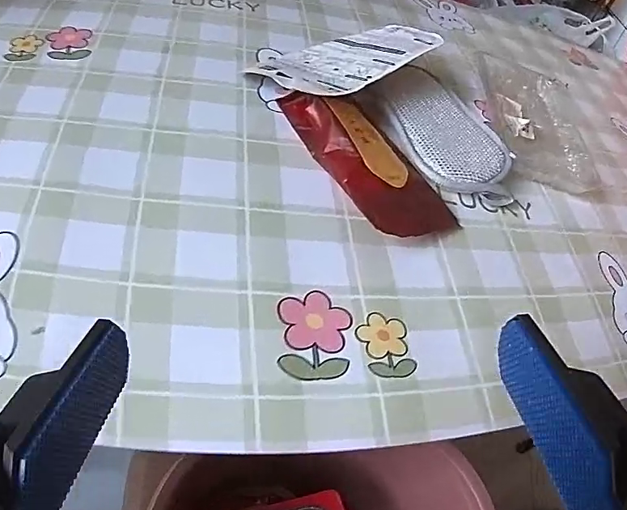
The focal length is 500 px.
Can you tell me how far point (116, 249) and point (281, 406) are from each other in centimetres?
12.5

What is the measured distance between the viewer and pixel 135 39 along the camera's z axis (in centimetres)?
38.6

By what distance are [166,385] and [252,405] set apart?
4.3 cm

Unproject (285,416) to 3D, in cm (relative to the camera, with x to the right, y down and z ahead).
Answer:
(-1.4, 8.1, 23.8)

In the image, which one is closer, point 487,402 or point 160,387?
point 160,387

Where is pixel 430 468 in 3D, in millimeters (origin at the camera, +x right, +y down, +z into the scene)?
(95, 179, 379)

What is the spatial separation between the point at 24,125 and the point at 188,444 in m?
0.241

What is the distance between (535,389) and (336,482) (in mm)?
441

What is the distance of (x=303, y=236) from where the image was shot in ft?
1.013

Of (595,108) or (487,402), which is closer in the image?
(487,402)

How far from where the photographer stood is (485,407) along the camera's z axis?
0.878ft

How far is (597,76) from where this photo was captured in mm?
640

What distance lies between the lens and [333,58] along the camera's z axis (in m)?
0.394

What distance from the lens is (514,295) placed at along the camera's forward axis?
1.065 feet

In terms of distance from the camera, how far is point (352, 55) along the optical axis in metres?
0.394

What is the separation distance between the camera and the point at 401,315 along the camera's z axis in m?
0.292

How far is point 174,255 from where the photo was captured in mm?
276

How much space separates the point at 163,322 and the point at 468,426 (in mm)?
174

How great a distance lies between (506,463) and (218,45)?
782 millimetres

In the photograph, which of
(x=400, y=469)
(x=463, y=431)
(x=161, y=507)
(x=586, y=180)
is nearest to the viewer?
(x=463, y=431)

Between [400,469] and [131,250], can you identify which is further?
[400,469]

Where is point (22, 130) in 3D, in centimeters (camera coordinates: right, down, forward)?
(-20.2, -7.9, 29.4)

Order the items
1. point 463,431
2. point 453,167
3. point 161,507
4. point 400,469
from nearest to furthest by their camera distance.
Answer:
point 463,431 → point 161,507 → point 453,167 → point 400,469
